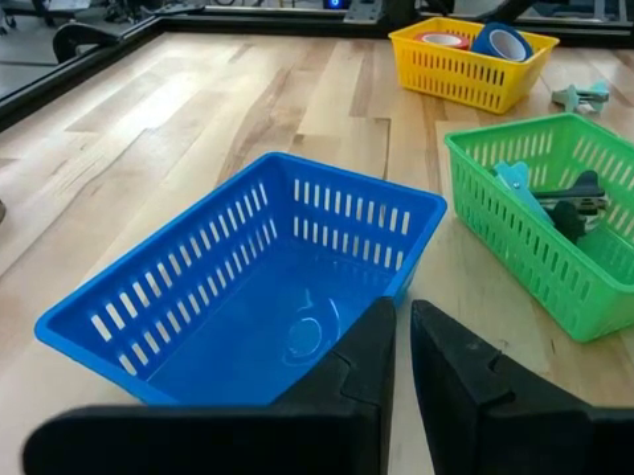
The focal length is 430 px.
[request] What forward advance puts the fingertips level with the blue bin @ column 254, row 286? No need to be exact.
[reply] 0.14 meters
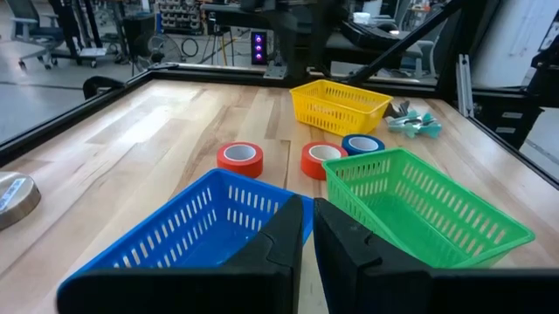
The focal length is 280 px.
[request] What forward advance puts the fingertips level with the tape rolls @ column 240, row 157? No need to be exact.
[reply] 0.27 meters
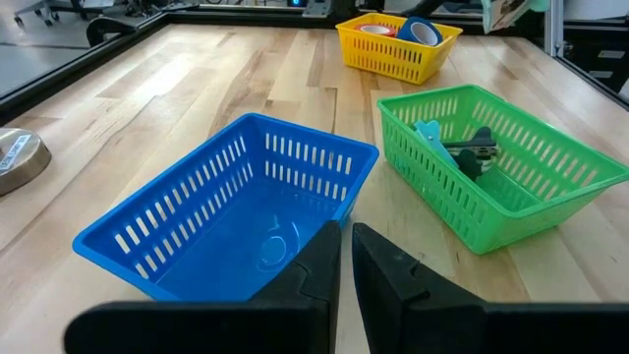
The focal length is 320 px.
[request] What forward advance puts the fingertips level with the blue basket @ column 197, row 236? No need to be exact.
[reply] 0.11 meters
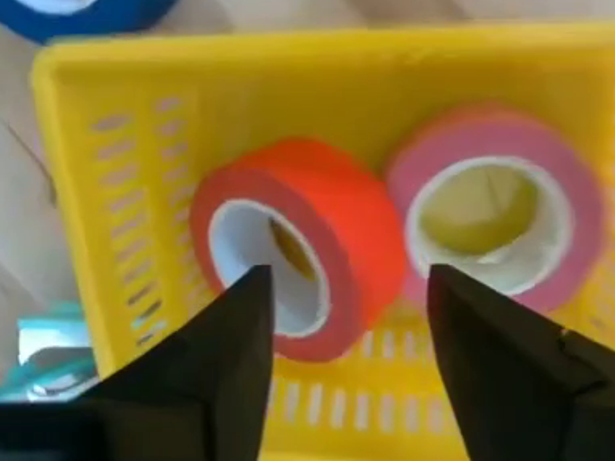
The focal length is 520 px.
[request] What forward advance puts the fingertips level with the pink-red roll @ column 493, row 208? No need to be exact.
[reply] 0.06 meters
